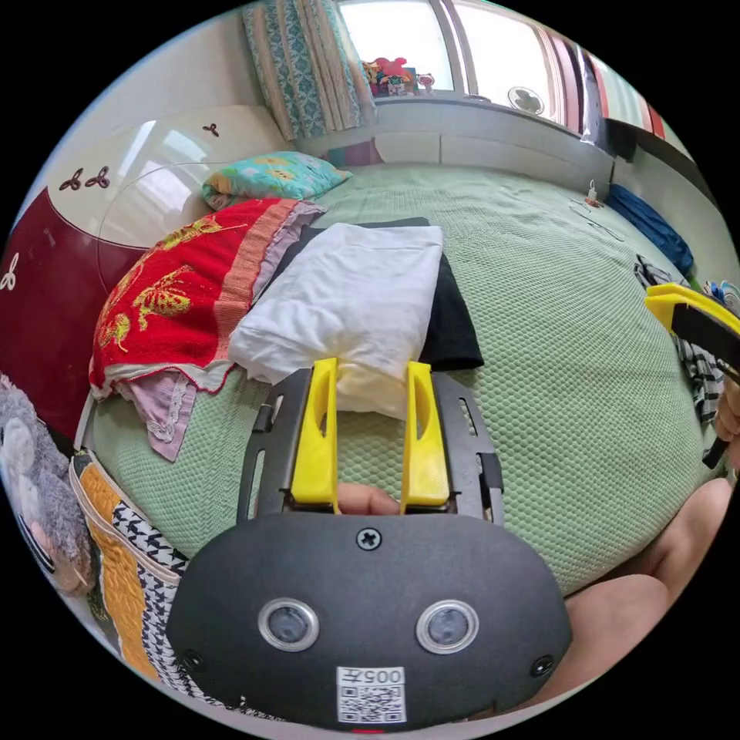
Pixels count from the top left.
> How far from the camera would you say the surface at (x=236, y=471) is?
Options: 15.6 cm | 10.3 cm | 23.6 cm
15.6 cm
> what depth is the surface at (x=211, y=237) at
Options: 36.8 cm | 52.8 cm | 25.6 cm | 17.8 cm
25.6 cm
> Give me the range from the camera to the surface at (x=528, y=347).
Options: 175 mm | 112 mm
175 mm
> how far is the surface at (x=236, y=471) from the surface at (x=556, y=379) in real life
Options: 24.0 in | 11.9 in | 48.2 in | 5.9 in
11.9 in
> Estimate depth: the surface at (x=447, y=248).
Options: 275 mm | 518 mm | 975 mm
275 mm
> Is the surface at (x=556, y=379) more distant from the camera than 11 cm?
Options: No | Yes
Yes
